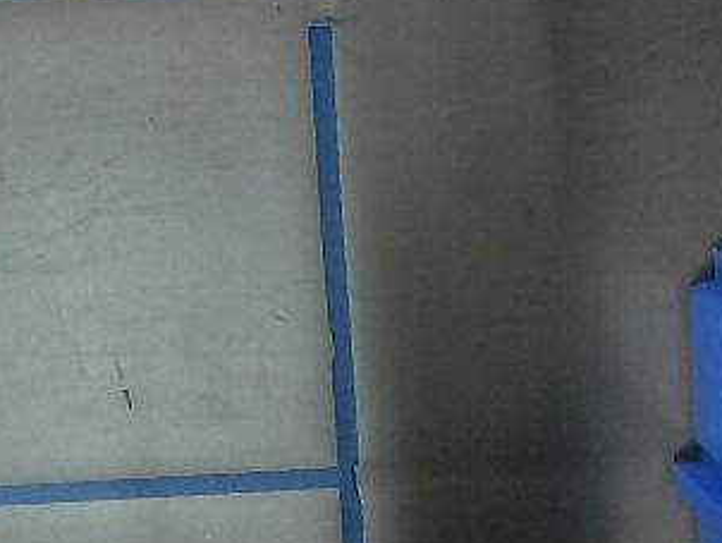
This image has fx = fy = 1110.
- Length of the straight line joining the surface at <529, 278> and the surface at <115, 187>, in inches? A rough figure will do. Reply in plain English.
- Measured point to point, the surface at <529, 278> and the surface at <115, 187> are 7 inches apart.
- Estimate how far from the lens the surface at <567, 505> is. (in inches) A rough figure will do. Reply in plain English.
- The estimated depth of the surface at <567, 505> from the camera is 21 inches.
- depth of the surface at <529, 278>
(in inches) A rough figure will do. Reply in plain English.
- The surface at <529, 278> is at a depth of 20 inches.
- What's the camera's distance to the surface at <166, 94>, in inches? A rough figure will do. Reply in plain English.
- Along the camera's viewing axis, the surface at <166, 94> is 19 inches out.
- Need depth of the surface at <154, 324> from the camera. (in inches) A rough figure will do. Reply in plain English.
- Looking through the camera, the surface at <154, 324> is about 20 inches away.
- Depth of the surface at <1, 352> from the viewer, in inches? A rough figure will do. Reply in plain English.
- The surface at <1, 352> is at a depth of 20 inches.
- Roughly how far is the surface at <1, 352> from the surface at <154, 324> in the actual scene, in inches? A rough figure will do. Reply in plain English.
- From the surface at <1, 352> to the surface at <154, 324> it is 3 inches.
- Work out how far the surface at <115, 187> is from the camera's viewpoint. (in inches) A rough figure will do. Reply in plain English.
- The camera sees the surface at <115, 187> at a depth of 19 inches.
